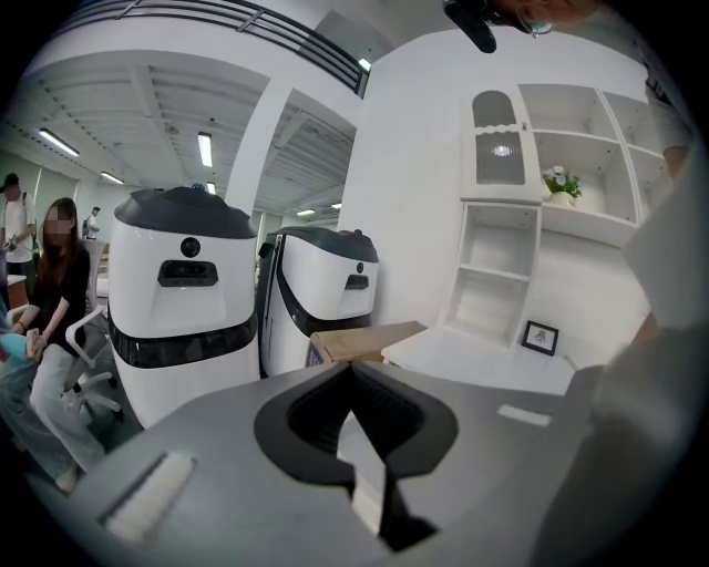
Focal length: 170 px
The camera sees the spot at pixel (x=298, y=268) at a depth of 693 mm.
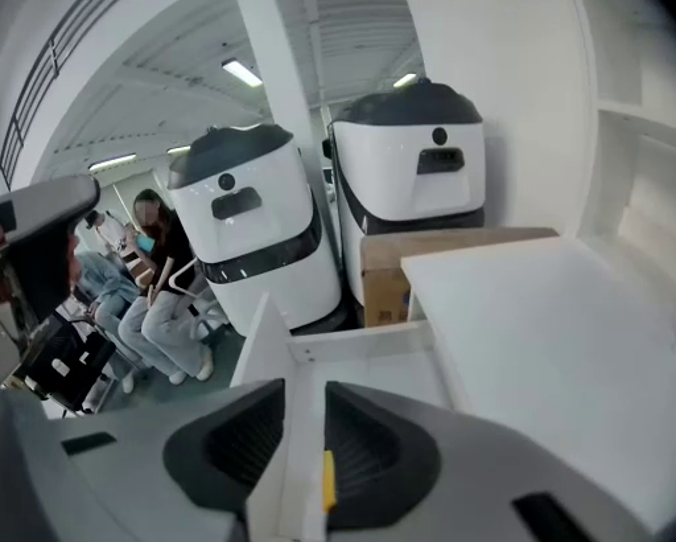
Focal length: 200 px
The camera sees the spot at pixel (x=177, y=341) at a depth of 960 mm.
